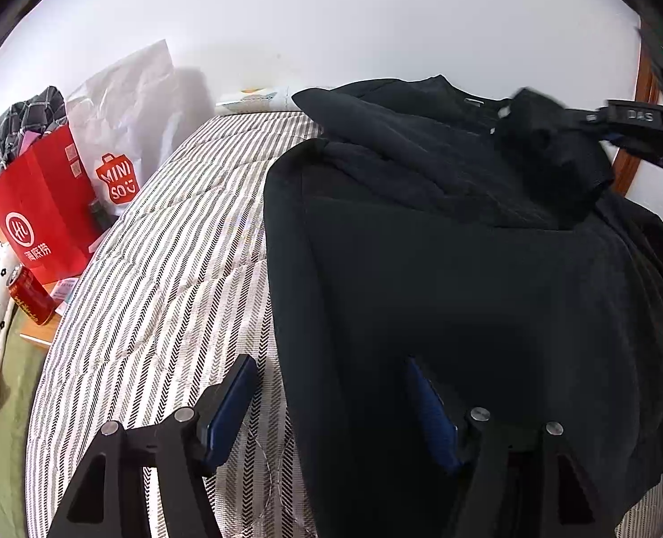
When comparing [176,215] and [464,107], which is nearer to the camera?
[176,215]

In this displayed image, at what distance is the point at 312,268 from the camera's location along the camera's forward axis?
134 mm

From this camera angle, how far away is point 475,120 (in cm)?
34.9

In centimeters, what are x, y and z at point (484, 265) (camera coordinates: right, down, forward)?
(9.3, -0.4, 14.9)

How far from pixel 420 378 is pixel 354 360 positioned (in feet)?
0.105

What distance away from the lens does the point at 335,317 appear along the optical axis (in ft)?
0.415

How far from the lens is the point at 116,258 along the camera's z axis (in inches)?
6.24

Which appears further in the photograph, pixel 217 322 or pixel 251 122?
pixel 251 122

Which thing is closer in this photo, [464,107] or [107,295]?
[107,295]

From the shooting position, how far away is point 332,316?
0.126 metres

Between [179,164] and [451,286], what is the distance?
286mm

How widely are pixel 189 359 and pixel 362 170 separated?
0.566 ft

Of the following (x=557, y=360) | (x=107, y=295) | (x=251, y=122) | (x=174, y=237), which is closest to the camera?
(x=557, y=360)

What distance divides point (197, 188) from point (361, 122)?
0.510 feet

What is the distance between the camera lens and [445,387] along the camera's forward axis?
0.083m

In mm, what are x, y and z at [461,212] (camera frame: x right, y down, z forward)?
(91, -41, 176)

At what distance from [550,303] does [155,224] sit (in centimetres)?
28.9

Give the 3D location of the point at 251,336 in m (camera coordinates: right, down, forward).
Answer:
(-0.039, 0.032, 0.126)

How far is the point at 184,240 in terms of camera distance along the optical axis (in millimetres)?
171

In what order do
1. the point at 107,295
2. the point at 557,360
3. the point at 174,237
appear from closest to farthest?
the point at 557,360
the point at 107,295
the point at 174,237

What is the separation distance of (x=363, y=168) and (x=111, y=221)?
1.531ft

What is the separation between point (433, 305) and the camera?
0.432ft

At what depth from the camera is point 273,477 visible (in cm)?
8.2
